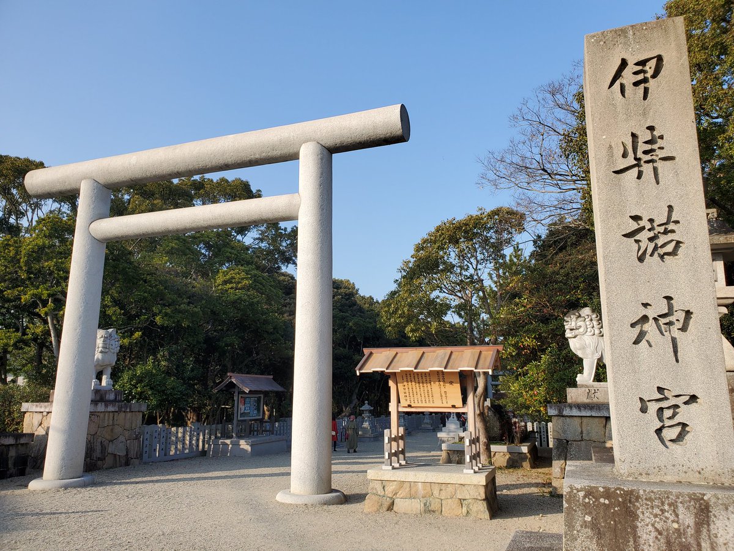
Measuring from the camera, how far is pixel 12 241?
44.5 feet

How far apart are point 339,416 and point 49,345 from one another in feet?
49.6

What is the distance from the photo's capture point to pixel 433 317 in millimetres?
18547

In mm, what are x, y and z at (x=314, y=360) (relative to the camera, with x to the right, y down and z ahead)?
(-674, 1079, 6324)

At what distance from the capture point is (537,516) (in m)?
6.04

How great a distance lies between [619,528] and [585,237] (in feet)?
38.3

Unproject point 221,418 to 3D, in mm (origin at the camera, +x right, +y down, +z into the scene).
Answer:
(-6067, 5964, 20734)

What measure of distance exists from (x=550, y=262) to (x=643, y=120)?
1029cm

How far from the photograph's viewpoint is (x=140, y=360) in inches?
713

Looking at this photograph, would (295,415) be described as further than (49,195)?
No

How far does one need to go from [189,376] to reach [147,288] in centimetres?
388

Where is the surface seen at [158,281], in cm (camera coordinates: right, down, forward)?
(-689, 19, 1642)

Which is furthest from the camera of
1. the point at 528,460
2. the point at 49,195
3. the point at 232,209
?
the point at 528,460

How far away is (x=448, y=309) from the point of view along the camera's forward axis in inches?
729

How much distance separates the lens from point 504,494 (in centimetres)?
747

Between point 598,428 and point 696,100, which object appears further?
point 696,100

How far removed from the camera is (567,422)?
7.36 m

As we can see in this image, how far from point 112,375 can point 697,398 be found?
1670 cm

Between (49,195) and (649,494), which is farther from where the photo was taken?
(49,195)

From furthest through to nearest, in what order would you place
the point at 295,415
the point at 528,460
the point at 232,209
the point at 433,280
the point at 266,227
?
the point at 266,227
the point at 433,280
the point at 528,460
the point at 232,209
the point at 295,415

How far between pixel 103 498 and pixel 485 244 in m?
14.3

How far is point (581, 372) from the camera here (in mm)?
9734

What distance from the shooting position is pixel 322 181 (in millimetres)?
6891
